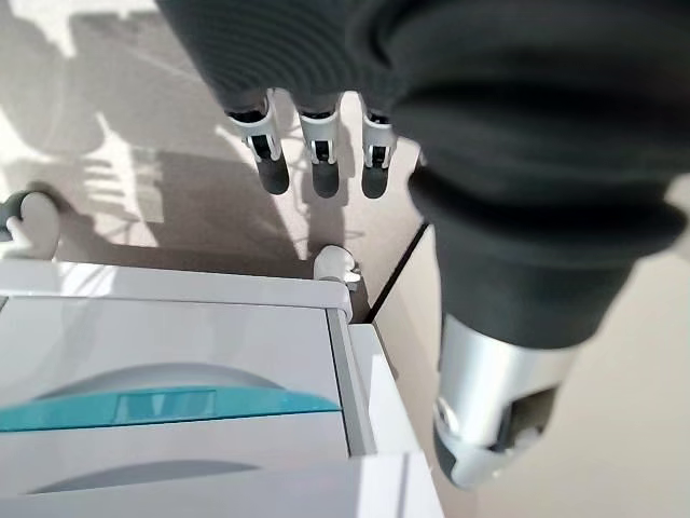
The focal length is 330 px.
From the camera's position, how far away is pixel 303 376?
1.697 ft

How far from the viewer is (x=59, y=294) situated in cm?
52.1

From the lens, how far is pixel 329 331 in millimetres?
605

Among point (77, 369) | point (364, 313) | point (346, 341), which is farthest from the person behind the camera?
point (364, 313)

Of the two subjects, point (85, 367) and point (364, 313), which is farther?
point (364, 313)

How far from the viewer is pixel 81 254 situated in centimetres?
71.1

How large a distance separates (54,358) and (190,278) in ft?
0.747

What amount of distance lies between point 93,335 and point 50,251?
0.238m

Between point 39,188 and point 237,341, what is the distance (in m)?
0.476

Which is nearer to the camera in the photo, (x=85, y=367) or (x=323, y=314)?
(x=85, y=367)

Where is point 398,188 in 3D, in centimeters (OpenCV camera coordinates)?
(13.3, -21.4, 72.6)

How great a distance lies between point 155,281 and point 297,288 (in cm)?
25.1

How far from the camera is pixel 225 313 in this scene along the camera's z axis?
0.573m

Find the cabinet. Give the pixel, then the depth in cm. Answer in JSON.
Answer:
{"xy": [174, 357], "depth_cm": 48.3}

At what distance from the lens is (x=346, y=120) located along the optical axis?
2.061 ft

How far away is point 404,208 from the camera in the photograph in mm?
759

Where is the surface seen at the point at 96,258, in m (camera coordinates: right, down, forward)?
(-0.519, -0.058, 0.724)

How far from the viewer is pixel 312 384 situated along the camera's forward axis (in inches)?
20.06
